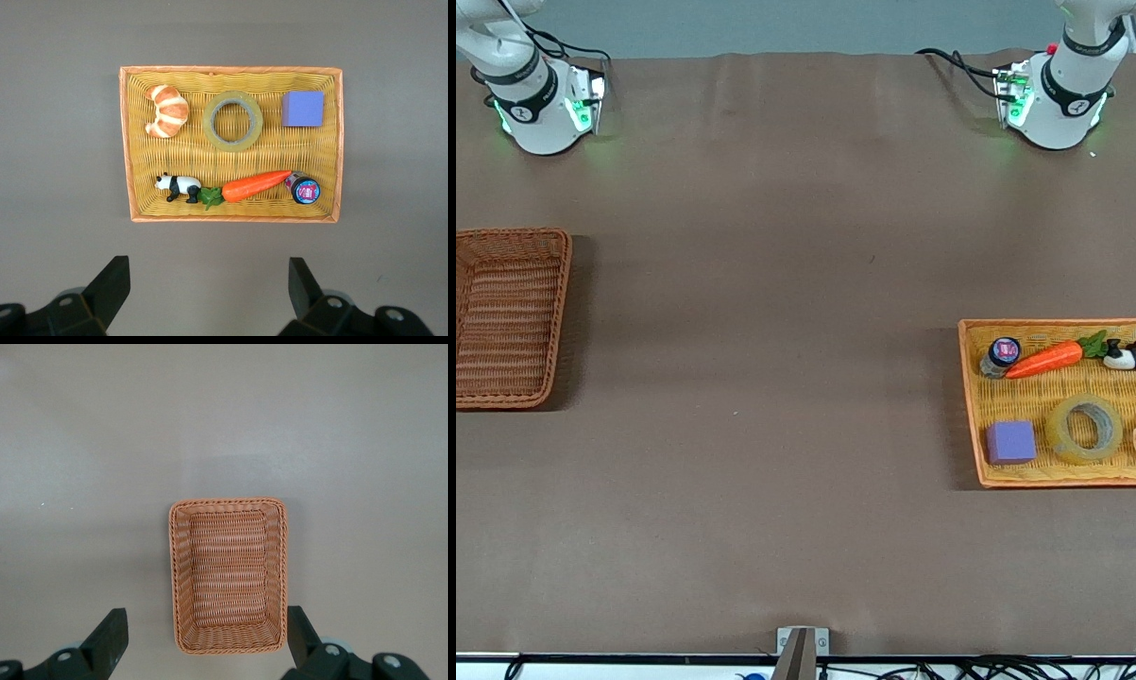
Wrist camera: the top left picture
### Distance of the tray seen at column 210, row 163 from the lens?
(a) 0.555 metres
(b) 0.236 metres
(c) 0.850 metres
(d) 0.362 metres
a

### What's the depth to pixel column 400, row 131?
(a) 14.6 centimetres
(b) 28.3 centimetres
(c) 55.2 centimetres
c

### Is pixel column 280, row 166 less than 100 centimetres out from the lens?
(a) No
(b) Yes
b

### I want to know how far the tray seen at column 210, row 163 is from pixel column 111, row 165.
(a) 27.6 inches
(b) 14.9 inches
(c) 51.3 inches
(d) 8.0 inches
d

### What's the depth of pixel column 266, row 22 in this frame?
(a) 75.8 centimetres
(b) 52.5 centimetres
b

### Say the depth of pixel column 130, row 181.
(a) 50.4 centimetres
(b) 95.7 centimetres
a

